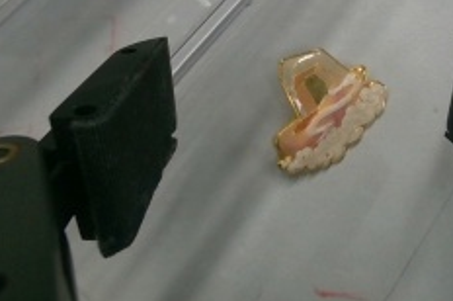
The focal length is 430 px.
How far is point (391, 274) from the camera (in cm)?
11.2
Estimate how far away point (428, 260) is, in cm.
11.3
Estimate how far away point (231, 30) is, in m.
0.14
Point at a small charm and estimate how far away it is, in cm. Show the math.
Pixel: (334, 96)
Opposite edges: (326, 167), (334, 58)
Size in the image = sqrt((334 - 326)**2 + (167 - 58)**2) = 109 px
Actual size ~ 3.1 cm
Distance = focal length * actual size / size in the image = 430 * 3.1 / 109 = 12.2 cm
